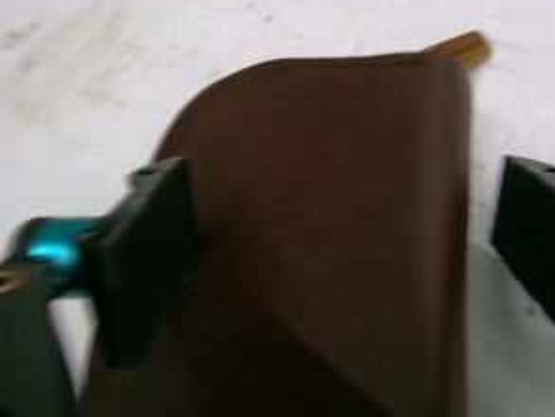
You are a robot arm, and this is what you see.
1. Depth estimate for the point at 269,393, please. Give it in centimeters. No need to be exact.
about 9 cm
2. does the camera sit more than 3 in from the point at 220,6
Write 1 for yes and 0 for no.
1
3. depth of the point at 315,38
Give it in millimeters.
about 154 mm
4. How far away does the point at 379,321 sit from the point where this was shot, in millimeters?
about 87 mm
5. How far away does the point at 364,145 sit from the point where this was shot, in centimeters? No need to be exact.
about 11 cm
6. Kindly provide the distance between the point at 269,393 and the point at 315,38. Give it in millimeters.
about 123 mm
